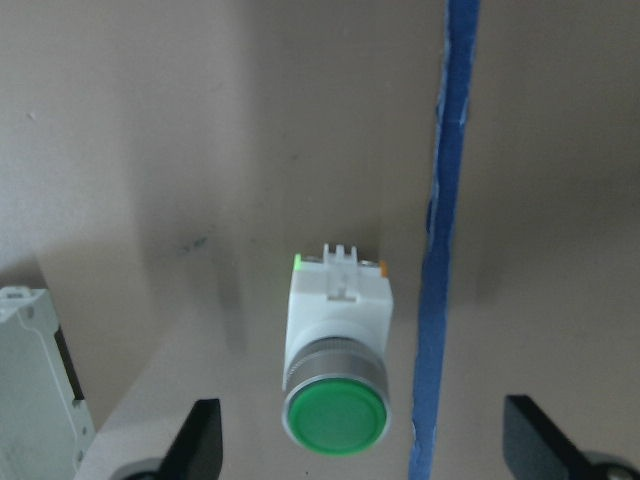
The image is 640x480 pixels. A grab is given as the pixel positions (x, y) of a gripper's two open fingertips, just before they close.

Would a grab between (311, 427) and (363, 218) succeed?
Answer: Yes

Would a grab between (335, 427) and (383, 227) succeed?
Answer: Yes

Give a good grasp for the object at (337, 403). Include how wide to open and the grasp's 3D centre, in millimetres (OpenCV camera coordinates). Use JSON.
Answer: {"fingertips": [[249, 337], [424, 333]], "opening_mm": 53, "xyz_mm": [3, 30, 140]}

